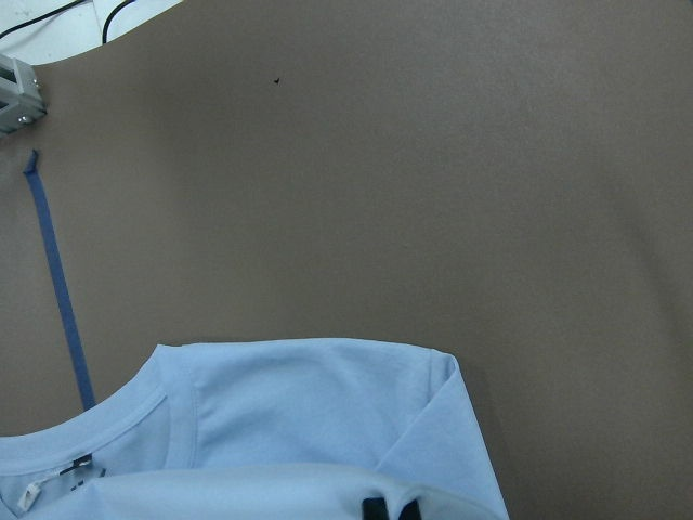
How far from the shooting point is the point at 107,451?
312 mm

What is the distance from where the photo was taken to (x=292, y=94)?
0.973ft

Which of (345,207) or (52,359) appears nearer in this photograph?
(345,207)

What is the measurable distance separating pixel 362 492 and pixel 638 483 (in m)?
0.140

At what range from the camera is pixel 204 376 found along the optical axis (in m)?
0.298

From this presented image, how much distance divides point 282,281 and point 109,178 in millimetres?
139

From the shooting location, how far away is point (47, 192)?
340 mm

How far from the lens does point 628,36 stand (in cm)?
24.9

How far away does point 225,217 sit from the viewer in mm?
303

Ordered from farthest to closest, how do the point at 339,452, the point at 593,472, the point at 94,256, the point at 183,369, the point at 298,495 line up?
the point at 94,256 → the point at 183,369 → the point at 339,452 → the point at 593,472 → the point at 298,495

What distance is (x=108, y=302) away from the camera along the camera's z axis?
0.321m

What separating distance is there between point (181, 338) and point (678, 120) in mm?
292

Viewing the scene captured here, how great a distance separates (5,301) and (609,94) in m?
0.393

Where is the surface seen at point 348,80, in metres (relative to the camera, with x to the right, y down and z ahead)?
(0.000, -0.102, 0.288)

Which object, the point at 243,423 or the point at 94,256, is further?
the point at 94,256

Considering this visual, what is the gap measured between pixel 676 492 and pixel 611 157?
0.160 metres

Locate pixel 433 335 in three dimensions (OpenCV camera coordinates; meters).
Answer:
(0.045, 0.041, 0.265)

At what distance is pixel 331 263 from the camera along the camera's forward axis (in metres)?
0.283

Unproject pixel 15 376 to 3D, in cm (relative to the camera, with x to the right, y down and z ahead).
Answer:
(-22.4, 8.0, 33.6)

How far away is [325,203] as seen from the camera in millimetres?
287

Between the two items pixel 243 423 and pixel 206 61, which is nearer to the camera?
pixel 243 423

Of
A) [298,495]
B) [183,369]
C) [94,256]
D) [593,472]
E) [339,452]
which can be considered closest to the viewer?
[298,495]
